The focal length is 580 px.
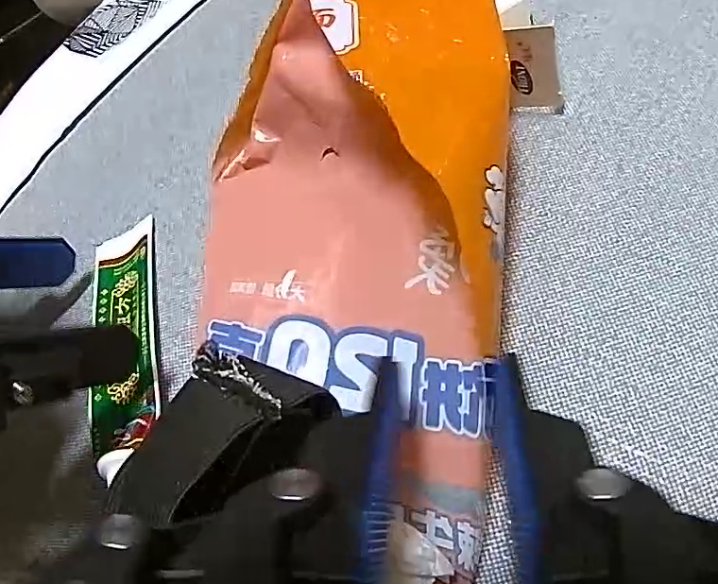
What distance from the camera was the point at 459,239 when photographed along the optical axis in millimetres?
118

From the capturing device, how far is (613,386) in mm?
132

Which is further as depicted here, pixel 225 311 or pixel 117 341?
pixel 225 311

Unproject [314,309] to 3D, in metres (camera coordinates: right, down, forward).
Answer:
(-0.013, 0.005, 0.169)

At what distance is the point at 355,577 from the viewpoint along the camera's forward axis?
2.76 inches

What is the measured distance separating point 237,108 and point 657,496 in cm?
18.2

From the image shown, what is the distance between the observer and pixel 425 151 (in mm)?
126

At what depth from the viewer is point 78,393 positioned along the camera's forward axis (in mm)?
184

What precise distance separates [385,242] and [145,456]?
8.9 centimetres

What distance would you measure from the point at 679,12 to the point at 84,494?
0.913 ft

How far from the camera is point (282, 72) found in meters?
0.184

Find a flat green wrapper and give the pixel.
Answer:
(127, 315)

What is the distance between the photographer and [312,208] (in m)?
0.186

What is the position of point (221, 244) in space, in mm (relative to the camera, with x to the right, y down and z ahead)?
(-47, -15, 194)

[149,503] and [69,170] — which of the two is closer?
[149,503]

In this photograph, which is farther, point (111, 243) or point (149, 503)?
point (111, 243)

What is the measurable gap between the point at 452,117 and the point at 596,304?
6.2 centimetres

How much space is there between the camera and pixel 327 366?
0.159 metres
